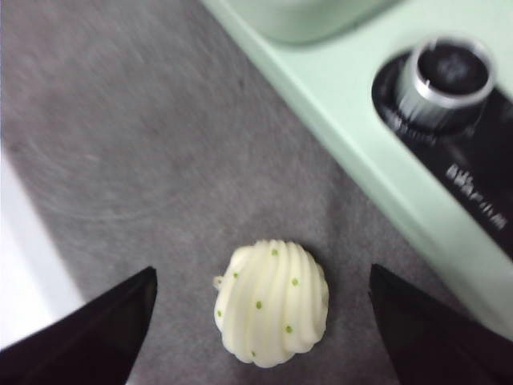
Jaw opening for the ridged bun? 5.3 centimeters
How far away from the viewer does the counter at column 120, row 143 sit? 22.1 centimeters
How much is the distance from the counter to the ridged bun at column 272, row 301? 13.4 centimeters
